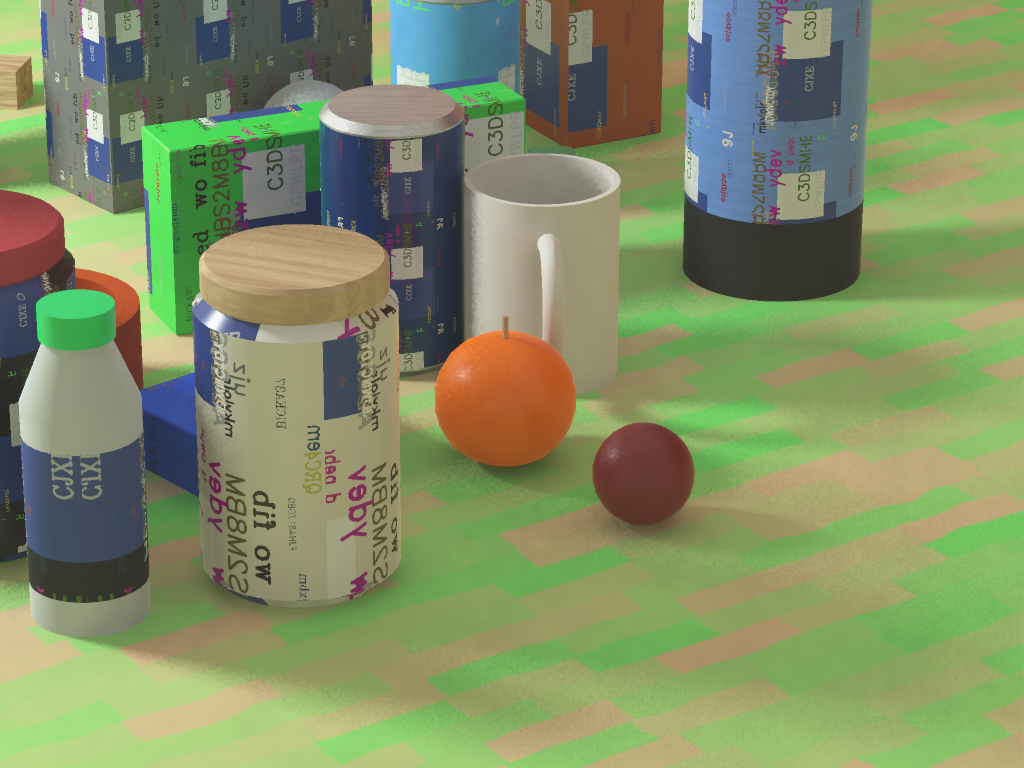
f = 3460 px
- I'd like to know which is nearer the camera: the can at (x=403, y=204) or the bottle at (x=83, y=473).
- The bottle.
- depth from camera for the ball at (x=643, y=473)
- 1.42 m.
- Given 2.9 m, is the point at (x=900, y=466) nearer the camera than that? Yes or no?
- Yes.
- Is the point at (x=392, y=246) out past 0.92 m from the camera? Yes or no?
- Yes.
